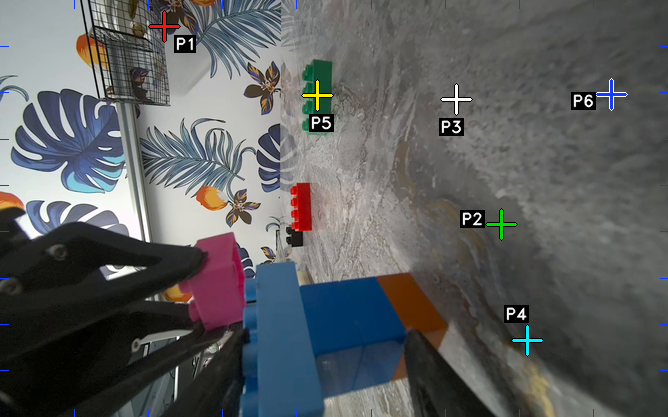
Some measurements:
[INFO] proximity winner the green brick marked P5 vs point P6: point P6
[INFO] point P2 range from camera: 8.0 cm
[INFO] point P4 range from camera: 7.3 cm
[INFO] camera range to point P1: 58.4 cm
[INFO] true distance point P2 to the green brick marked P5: 20.6 cm
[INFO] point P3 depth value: 9.5 cm
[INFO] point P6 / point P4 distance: 6.2 cm
